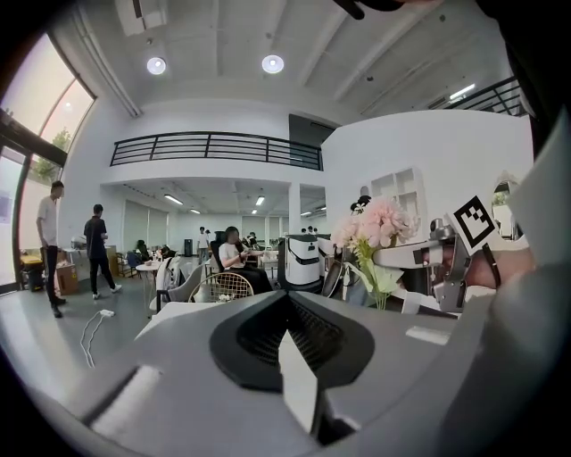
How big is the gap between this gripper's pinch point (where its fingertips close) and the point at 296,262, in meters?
2.168

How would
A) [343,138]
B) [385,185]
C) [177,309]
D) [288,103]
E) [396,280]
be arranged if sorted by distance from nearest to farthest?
[396,280] < [177,309] < [385,185] < [343,138] < [288,103]

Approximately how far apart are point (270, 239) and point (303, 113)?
5.010 m

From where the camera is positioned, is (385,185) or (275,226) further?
(275,226)

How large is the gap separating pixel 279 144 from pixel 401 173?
3.016 meters

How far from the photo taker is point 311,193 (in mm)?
4546

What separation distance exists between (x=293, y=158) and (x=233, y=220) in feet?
14.011

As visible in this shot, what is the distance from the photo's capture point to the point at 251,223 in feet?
19.953

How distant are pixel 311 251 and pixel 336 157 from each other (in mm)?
2339

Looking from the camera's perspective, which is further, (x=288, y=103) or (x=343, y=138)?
(x=288, y=103)

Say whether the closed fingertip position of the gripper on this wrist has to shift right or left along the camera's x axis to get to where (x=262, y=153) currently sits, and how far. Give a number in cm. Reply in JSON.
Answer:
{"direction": "left", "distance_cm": 56.7}

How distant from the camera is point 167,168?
2358 millimetres

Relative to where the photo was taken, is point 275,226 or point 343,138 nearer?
point 343,138

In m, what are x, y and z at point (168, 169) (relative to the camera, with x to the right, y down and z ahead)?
(-2.647, -1.315, 2.364)

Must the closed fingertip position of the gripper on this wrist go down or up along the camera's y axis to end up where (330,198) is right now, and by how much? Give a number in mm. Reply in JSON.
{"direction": "up", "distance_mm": 755}

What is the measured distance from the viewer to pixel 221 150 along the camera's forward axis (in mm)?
2897

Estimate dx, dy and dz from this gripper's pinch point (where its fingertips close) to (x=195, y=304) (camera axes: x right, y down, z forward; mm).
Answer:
(-462, 349, 451)

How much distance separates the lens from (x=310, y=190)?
168.33 inches

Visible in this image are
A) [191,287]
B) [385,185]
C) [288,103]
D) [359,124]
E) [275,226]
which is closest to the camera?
[191,287]

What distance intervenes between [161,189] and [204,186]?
1.630 m

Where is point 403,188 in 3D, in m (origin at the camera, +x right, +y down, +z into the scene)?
(1.681, -0.536, 1.495)

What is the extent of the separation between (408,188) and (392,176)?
0.289 m

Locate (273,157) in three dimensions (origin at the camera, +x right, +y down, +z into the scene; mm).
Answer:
(-285, -1810, 3283)

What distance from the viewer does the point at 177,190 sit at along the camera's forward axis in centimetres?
361.1

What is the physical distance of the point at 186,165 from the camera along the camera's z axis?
2.492 m

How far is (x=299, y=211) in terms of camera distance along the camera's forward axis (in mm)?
3226

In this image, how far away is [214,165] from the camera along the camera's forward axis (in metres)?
2.685
